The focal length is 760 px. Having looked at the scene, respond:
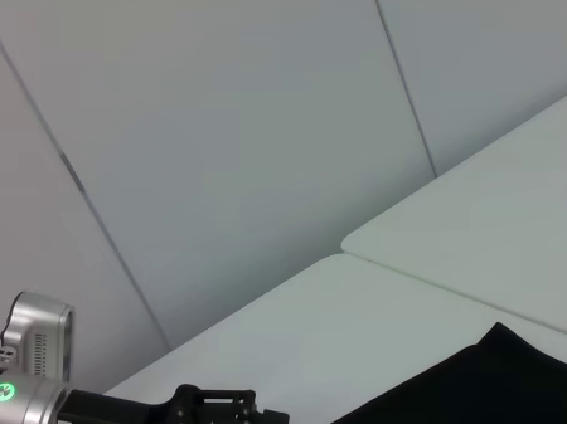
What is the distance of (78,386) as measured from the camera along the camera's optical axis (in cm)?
85.2

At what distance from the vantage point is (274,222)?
35.39 inches

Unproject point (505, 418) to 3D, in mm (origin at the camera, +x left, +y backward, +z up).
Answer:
(-150, -506, -139)

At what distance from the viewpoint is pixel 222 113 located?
847 mm

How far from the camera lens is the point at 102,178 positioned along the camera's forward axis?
814mm

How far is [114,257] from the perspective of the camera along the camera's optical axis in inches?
32.88

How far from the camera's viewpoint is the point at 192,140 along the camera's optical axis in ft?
2.76

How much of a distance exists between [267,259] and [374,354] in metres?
0.29

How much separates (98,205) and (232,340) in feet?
0.66

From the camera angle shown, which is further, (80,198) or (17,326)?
(80,198)

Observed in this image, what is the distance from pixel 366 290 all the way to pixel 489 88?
0.37m

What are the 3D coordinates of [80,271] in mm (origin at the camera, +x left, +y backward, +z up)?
(214, -823, -63)

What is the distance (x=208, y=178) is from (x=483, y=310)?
35.6 cm

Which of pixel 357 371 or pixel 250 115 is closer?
pixel 357 371

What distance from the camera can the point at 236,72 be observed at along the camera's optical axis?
2.768 ft

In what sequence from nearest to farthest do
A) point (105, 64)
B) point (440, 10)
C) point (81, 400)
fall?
point (81, 400) < point (105, 64) < point (440, 10)

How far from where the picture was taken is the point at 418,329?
650 mm

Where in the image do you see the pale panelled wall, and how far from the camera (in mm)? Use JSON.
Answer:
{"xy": [233, 92], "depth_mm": 847}
